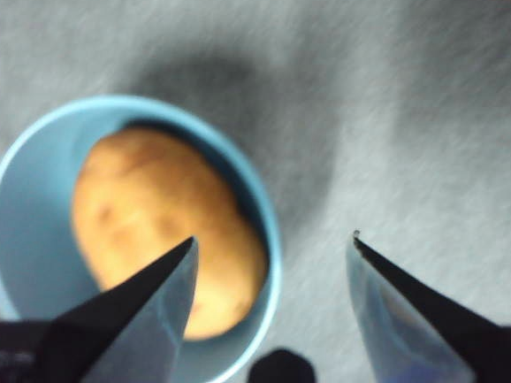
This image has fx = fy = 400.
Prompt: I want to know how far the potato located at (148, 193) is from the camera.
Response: The distance between the lens and the potato is 15.2 centimetres.

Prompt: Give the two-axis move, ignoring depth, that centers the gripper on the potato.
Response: The lateral and vertical move bringing the gripper in line with the potato is 4.8 centimetres left and 0.9 centimetres up.

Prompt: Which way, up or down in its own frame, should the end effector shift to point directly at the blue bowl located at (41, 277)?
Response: For pointing at the blue bowl located at (41, 277), the required vertical shift in gripper coordinates is down.

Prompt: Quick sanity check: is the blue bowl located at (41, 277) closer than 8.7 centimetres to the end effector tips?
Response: Nope

